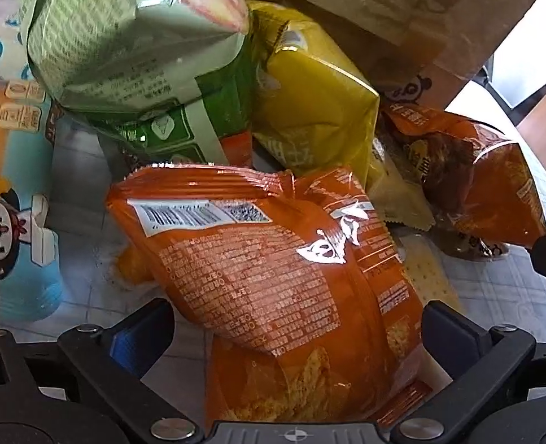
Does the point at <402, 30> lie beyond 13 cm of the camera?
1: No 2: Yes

2

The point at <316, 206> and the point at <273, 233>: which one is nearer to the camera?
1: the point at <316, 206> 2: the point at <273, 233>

2

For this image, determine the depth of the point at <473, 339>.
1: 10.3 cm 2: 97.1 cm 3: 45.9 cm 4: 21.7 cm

1

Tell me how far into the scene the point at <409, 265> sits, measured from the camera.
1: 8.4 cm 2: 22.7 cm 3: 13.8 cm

2

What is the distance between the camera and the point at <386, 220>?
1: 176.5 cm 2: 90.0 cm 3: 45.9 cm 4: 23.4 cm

4

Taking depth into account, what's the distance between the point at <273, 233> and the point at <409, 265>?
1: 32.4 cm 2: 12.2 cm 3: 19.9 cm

2

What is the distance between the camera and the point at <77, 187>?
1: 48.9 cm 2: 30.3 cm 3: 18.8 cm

3

